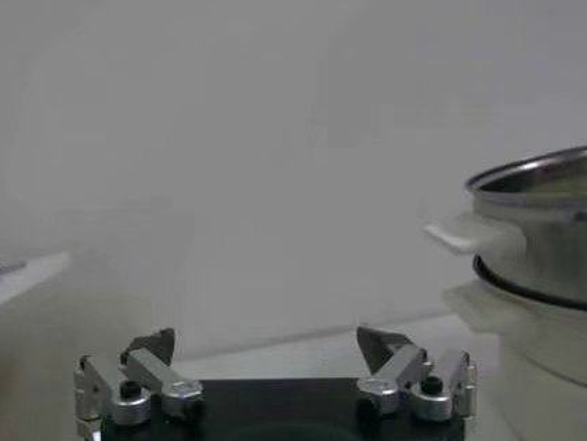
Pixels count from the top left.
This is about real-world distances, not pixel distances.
**For the log: distance between the spot at <258, 184> and the spot at <234, 246>?**
about 10.0 centimetres

**Say the depth of the spot at <55, 355>.**
about 69.4 centimetres

**What depth would a depth sensor at the camera report for the spot at <122, 253>?**
about 67.2 centimetres

**How far off is the spot at <55, 355> from the spot at <122, 253>?**
about 21.1 centimetres

**Checking: how far is the spot at <234, 246> from my camera right now?**
about 67.7 centimetres

**What's the distance from my viewpoint to the spot at <42, 54>?**
about 62.5 centimetres

**From this vantage point, how far off is the spot at <348, 8>?**
about 63.4 centimetres

